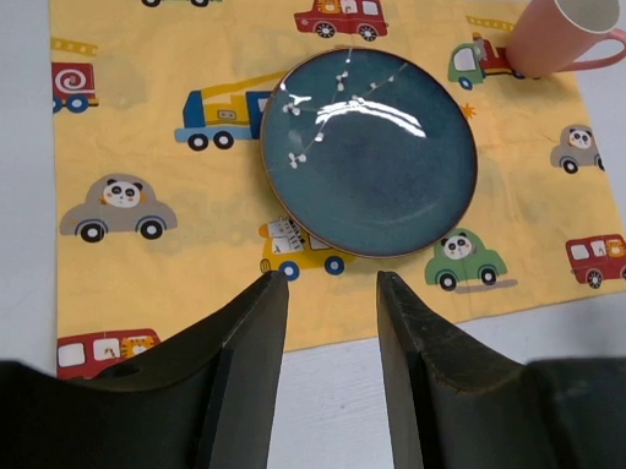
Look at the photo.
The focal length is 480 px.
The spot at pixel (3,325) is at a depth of 38.4cm.
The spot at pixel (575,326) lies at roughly 47.3cm from the camera.
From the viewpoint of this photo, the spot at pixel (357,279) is 44.4cm away.
